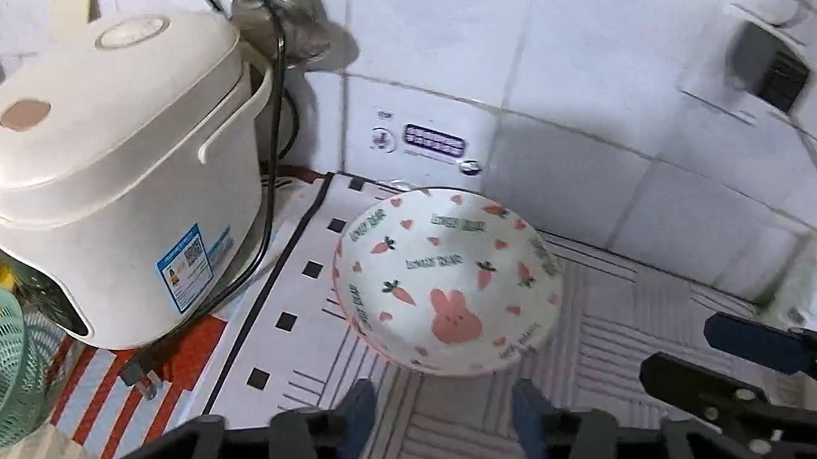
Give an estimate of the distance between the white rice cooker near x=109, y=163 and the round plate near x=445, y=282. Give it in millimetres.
296 millimetres
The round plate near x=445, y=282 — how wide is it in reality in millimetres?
199 millimetres
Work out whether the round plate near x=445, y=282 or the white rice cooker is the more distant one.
The round plate
